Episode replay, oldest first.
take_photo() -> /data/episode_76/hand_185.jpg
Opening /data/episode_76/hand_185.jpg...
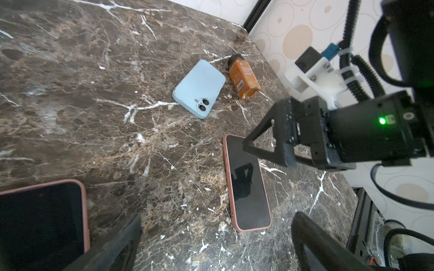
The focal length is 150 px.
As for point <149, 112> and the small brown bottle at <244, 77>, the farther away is the small brown bottle at <244, 77>.
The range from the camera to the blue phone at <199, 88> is 31 centimeters.
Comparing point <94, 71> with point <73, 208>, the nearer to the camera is point <73, 208>.
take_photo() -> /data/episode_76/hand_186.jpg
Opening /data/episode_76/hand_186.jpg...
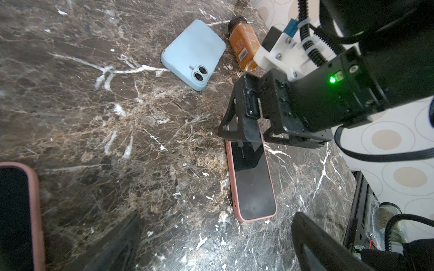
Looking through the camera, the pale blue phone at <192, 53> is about 25 centimeters away.
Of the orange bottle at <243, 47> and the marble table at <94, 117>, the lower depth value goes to the marble table.
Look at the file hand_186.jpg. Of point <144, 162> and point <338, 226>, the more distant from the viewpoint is point <338, 226>.
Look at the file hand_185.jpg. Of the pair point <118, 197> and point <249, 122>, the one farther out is point <249, 122>.
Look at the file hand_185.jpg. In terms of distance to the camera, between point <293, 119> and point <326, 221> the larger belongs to point <326, 221>.
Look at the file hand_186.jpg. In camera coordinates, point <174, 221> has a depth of 15 centimeters.
